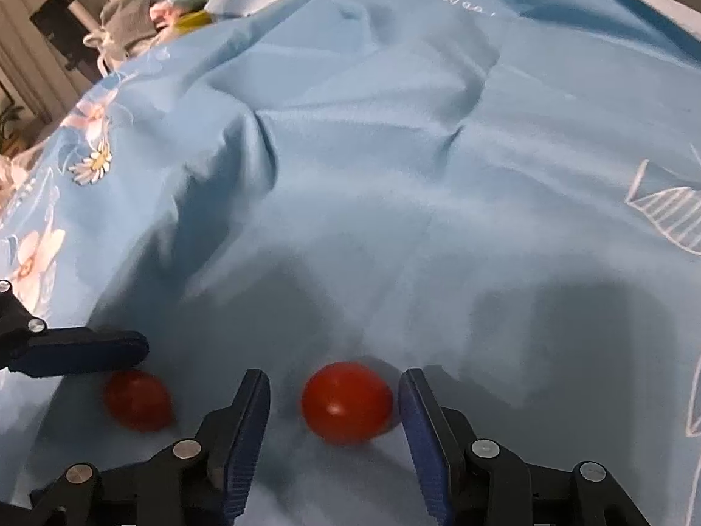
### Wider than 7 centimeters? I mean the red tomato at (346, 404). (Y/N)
N

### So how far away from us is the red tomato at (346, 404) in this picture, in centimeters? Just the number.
10.9

